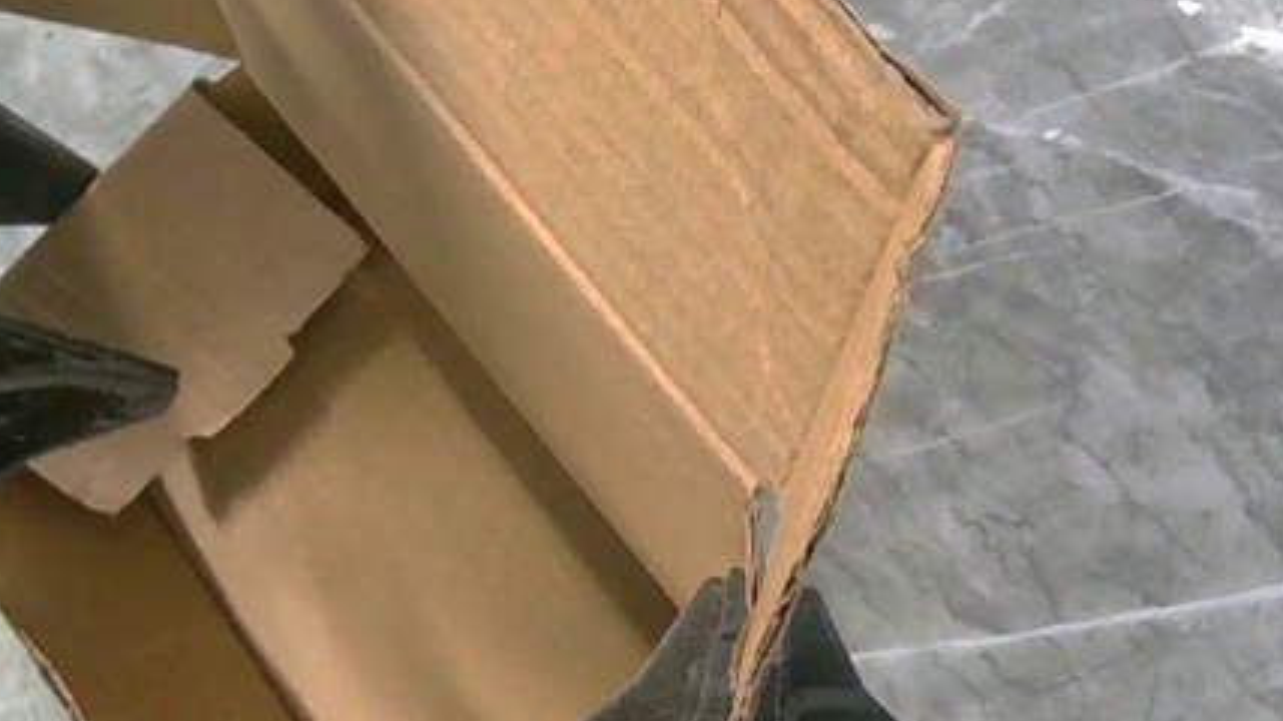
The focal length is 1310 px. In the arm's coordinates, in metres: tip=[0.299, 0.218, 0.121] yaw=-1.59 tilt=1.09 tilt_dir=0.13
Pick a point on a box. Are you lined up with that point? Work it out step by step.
Box: pixel (524, 97)
Where the gripper would land, going straight down: (949, 655)
Gap right in the picture ≈ -0.017 m
Gap up in the picture ≈ 0.052 m
Picture right, in the arm's axes = (cos(yaw), sin(yaw)) = (cos(-1.59), sin(-1.59)) = (-0.019, -1.000)
Picture up, in the arm's axes = (-sin(yaw), cos(yaw)) = (1.000, -0.019)
Move = gap right × picture right + gap up × picture up = -0.017 × (-0.019, -1.000) + 0.052 × (1.000, -0.019) = (0.052, 0.016) m
Target = tip + move = (0.299, 0.218) + (0.052, 0.016) = (0.351, 0.234) m
Distance to move = √(0.052² + 0.016²) = 0.054 m
Lined up (within 0.02 m)? 0.054 ≥ 0.02, so no
